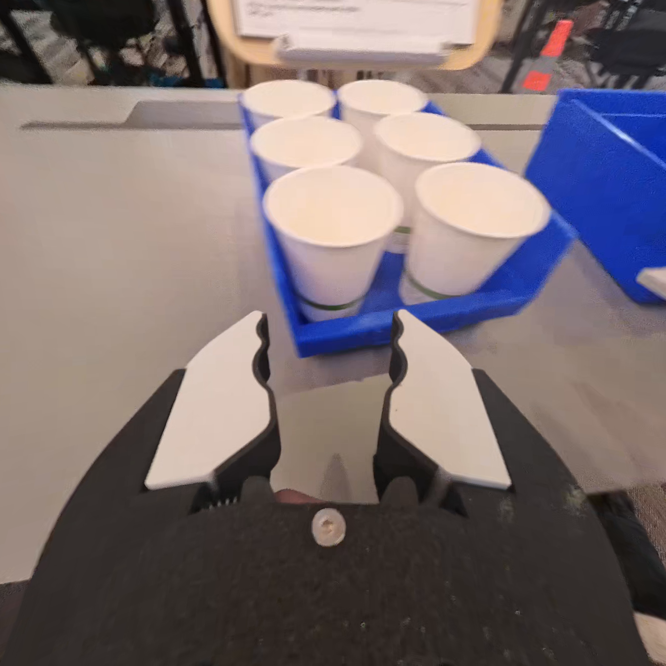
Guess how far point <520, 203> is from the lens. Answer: Somewhere near 0.199 metres.
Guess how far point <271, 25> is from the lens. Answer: Somewhere near 0.312 metres.
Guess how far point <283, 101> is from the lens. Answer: Somewhere near 0.274 metres.
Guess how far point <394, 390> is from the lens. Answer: Somewhere near 0.082 metres.
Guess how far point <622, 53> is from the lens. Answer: Somewhere near 1.889 metres.
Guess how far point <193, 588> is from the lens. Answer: Somewhere near 0.042 metres.
